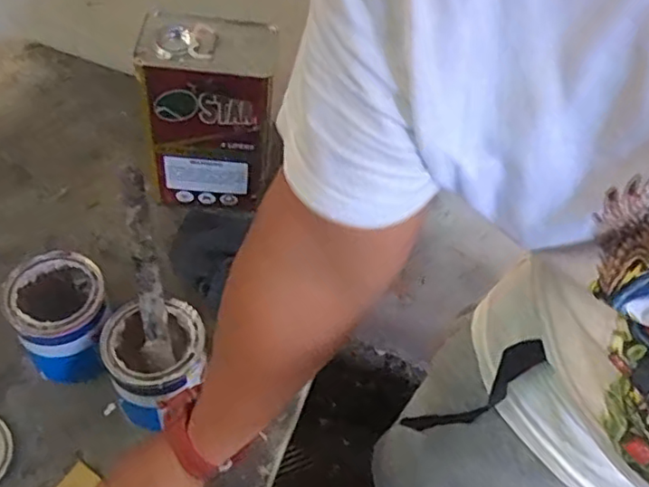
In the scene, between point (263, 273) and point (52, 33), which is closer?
point (263, 273)

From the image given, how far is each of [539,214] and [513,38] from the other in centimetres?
9.6

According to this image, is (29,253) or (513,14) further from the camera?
(29,253)

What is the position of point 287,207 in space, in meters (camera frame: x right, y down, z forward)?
(-0.021, -0.020, 0.355)

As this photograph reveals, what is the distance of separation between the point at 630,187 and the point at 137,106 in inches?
35.97

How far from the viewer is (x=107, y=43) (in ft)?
4.618

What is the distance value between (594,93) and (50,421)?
2.207 feet

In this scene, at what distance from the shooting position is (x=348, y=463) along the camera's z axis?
1315mm

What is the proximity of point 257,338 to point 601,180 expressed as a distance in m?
0.225

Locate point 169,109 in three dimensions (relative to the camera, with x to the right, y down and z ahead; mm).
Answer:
(-189, -164, 756)

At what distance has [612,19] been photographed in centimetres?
21.8

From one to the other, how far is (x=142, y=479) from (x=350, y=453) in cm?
83.6

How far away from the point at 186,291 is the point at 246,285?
16.95 inches

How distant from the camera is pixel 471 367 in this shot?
57.8cm

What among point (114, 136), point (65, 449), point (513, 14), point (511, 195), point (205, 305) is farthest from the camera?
point (114, 136)

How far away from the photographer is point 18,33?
125.8 cm

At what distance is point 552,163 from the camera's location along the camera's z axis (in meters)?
0.268

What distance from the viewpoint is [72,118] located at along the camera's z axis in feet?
3.248

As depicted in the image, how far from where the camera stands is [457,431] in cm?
60.8

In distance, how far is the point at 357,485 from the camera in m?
1.294

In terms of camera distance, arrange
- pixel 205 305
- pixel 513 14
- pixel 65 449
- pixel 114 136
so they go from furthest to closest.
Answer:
pixel 114 136
pixel 205 305
pixel 65 449
pixel 513 14

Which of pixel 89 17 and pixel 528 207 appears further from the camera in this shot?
pixel 89 17

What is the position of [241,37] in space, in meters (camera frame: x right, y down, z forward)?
(-0.100, -0.247, 0.746)
